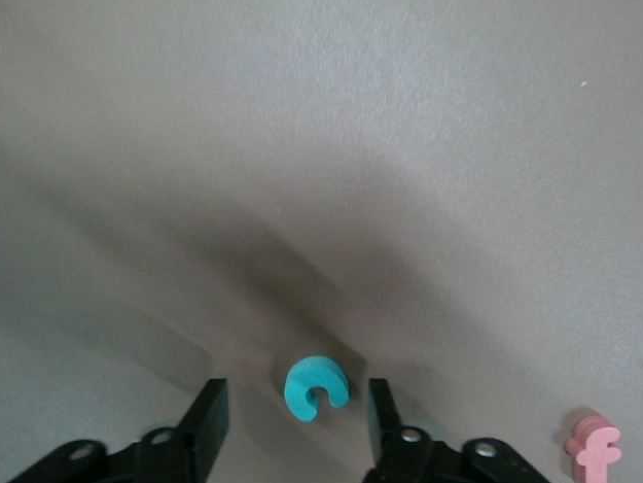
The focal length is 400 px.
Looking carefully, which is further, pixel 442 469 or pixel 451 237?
pixel 451 237

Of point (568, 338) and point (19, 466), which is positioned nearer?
point (568, 338)

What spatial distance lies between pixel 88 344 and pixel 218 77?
0.115 metres

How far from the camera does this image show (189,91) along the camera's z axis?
0.136m

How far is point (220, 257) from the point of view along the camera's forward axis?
0.149 m

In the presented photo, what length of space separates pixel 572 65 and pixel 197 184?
13.3 centimetres

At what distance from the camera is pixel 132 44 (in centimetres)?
13.4

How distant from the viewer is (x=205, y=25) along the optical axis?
0.132 metres

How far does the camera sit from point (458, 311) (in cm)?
15.0

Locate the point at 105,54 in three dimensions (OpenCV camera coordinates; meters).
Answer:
(-0.073, -0.063, 0.135)

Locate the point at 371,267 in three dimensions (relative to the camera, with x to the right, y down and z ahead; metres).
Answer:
(0.019, 0.010, 0.148)

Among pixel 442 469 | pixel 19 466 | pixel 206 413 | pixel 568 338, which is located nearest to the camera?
pixel 442 469

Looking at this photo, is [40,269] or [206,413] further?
[40,269]

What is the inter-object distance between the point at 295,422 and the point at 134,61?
14.8 centimetres

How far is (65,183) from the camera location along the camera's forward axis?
145 mm

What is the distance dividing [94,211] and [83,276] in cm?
2.6

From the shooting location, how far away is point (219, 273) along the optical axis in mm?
150

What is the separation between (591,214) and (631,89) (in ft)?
0.139

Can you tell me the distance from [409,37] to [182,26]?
7.5cm

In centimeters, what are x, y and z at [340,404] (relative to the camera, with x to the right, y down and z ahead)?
(0.7, 6.3, 15.3)

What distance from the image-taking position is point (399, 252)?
5.76 inches

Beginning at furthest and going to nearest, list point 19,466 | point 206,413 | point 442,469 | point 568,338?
point 19,466, point 568,338, point 206,413, point 442,469

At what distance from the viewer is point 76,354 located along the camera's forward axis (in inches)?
6.28
